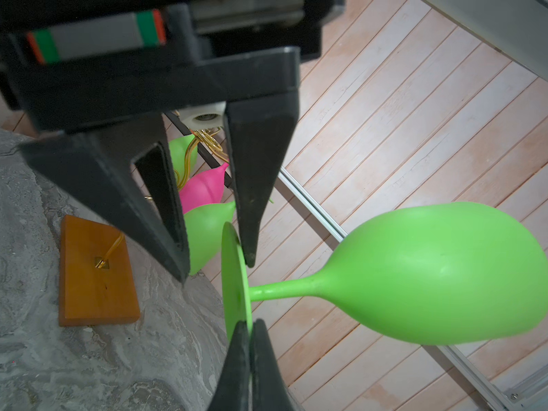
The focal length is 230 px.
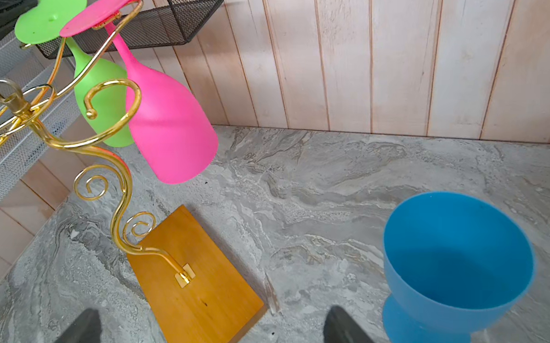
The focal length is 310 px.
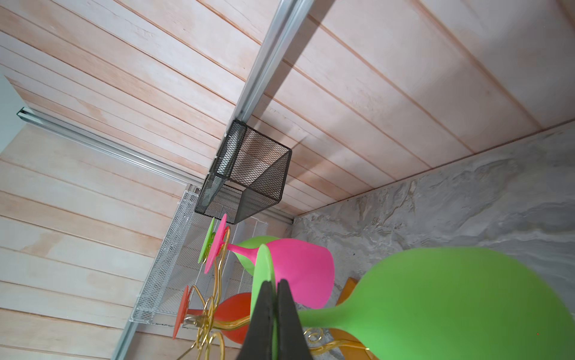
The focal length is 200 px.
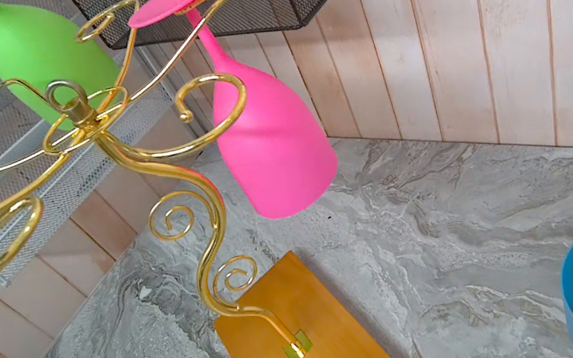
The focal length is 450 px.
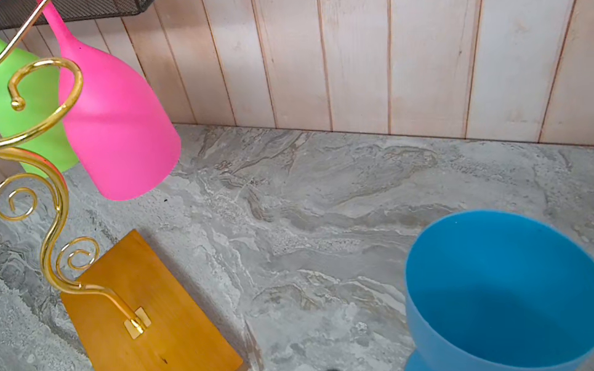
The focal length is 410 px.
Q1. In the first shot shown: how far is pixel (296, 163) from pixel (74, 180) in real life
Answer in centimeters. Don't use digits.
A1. Sixty-six centimetres

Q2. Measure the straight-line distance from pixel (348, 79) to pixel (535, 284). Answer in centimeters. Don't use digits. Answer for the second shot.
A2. Thirty-one centimetres

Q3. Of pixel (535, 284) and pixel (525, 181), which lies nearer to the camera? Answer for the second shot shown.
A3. Pixel (535, 284)

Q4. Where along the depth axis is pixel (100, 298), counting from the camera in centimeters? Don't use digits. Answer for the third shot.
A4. Fifty-eight centimetres

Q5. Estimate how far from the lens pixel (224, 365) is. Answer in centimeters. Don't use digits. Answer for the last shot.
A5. Thirty-eight centimetres

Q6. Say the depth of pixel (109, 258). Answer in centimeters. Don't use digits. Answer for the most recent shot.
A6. Forty-seven centimetres

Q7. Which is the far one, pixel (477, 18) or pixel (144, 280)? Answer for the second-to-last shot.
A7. Pixel (144, 280)

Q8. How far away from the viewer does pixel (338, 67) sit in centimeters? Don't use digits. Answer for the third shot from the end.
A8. Thirty centimetres

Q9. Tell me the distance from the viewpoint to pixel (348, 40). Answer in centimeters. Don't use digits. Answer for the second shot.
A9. Forty-seven centimetres

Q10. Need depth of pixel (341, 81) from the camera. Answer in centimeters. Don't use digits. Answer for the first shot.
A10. Sixty-nine centimetres

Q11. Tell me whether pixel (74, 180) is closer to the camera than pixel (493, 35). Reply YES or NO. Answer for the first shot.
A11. YES

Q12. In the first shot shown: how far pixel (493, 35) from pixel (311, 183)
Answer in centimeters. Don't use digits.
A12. Fifty-six centimetres

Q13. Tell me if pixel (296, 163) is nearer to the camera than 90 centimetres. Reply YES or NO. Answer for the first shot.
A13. YES

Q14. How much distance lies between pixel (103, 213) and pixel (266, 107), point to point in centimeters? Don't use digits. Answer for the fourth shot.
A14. Fifty-seven centimetres

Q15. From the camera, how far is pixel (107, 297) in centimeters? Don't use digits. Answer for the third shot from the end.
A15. Fifty-eight centimetres

